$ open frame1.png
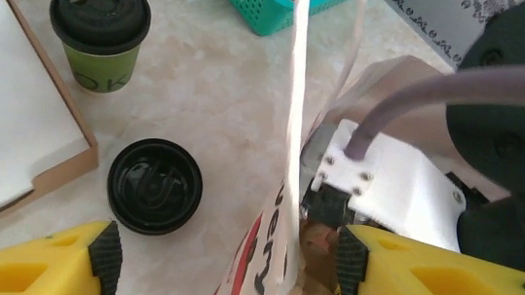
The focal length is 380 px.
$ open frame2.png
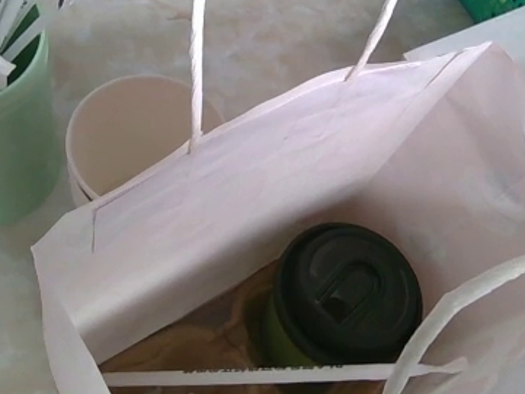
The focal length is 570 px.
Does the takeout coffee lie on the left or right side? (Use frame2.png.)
right

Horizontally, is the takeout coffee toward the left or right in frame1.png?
left

